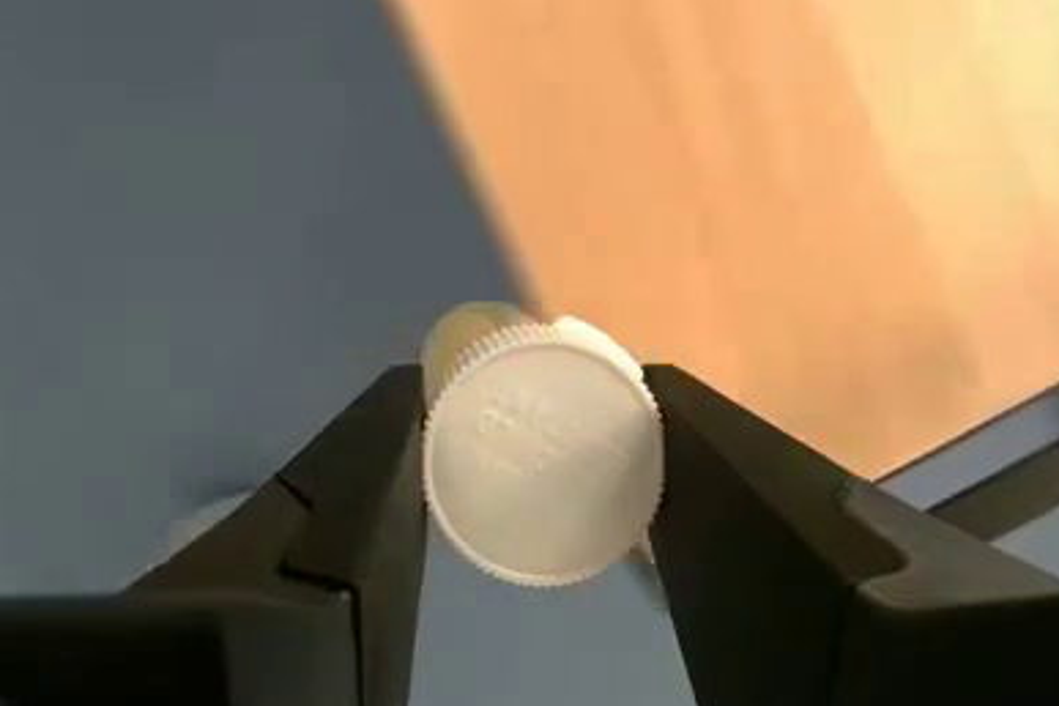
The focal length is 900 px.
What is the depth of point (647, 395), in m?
0.092
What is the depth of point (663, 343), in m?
0.184
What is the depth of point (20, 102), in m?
0.309
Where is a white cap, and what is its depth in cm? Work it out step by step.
Position in the image: (545, 436)
Endpoints: (544, 324), (544, 584)
Size in pixels = 584 - 324 = 260 px
Physical size ≈ 2.7 cm
Depth = focal length · physical size / size in pixels = 900 · 2.7 / 260 = 9.3 cm
